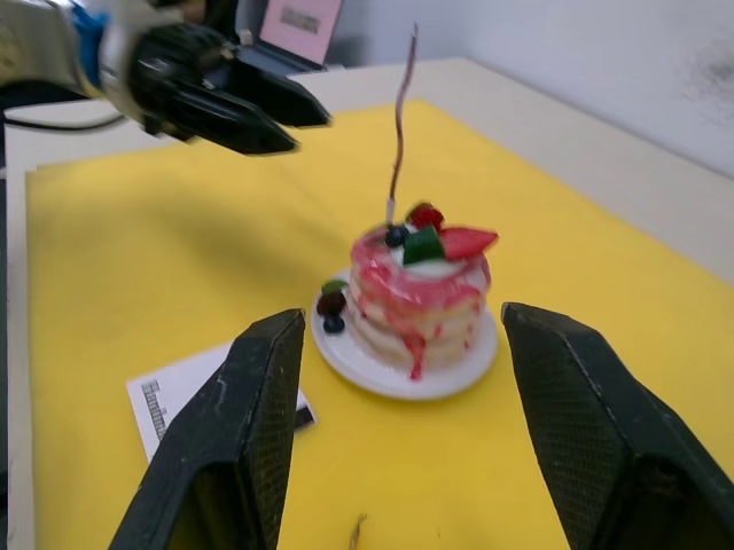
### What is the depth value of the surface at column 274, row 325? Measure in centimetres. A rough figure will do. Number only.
9

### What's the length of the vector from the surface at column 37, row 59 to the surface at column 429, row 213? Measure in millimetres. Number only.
265

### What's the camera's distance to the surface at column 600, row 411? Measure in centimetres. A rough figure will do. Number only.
6

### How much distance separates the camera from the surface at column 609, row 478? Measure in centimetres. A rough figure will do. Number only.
6

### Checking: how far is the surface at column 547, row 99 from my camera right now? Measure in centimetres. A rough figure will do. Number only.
77

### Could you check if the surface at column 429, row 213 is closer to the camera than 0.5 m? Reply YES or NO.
YES

